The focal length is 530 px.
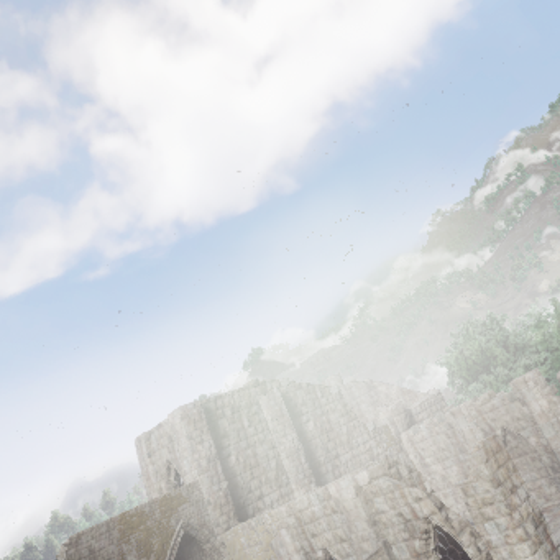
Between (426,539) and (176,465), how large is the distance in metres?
15.2

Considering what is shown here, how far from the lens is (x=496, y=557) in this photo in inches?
621

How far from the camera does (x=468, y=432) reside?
3187 centimetres

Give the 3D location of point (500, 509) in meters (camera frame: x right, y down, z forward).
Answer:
(6.09, 6.13, 15.45)

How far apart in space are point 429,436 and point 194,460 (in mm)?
15254

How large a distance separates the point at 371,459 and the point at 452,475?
492cm

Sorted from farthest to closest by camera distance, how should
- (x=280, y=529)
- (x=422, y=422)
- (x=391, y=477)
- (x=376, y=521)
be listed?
(x=422, y=422) > (x=280, y=529) > (x=391, y=477) > (x=376, y=521)

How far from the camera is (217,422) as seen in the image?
2944 centimetres

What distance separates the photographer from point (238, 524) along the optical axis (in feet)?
84.5

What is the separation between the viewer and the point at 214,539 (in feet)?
86.6

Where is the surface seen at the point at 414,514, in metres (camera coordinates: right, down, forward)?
(4.37, 7.28, 18.11)

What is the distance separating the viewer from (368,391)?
44.5m

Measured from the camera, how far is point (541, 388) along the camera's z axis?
28.9 m

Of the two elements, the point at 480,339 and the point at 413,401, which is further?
the point at 480,339

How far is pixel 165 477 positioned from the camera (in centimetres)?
3052

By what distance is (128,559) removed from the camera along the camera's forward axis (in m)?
23.8

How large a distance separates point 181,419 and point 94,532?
613 cm

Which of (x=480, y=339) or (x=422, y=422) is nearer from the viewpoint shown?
(x=422, y=422)

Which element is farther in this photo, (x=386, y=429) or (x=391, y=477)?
(x=386, y=429)

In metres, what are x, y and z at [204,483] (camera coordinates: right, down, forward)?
(-3.50, 9.42, 27.31)

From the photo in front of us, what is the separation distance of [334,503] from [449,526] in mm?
4856

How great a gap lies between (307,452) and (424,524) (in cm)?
1418

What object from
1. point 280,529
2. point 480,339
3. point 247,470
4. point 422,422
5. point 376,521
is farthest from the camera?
point 480,339
